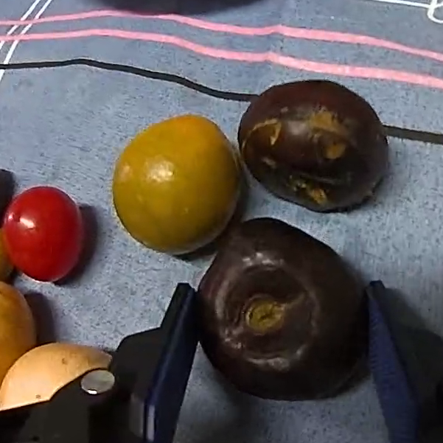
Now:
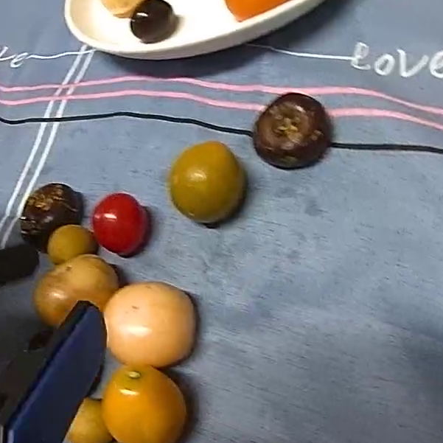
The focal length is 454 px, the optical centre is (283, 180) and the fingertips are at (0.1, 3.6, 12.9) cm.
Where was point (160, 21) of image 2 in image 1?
out of view
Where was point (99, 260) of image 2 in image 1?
[4, 294]
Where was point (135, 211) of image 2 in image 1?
[68, 217]
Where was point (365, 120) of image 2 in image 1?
out of view
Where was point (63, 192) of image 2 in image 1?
out of view
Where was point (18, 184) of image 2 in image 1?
out of view
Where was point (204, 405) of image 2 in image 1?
out of view
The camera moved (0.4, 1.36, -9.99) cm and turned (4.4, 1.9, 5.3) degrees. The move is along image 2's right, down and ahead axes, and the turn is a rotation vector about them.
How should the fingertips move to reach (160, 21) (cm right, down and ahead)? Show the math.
Match in image 1: out of view, so can't triangulate
Depth by eye ~ 30.2 cm
Right of the camera ~ -8.8 cm
Down from the camera ~ -11.4 cm
Offset = (right, down, depth) - fingertips = (-8.8, -11.4, 30.2) - (0.1, 3.6, 12.9) = (-8.9, -15.0, 17.3) cm
If I closed now, would that point be between the fingertips? no
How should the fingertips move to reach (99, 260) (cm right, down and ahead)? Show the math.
Match in image 1: (4, 294)
Lens distortion: too large to triangulate
Depth by eye ~ 21.6 cm
Right of the camera ~ -9.4 cm
Down from the camera ~ 4.1 cm
Offset = (right, down, depth) - fingertips = (-9.4, 4.1, 21.6) - (0.1, 3.6, 12.9) = (-9.5, 0.5, 8.7) cm
If I closed now, would that point be between the fingertips? no
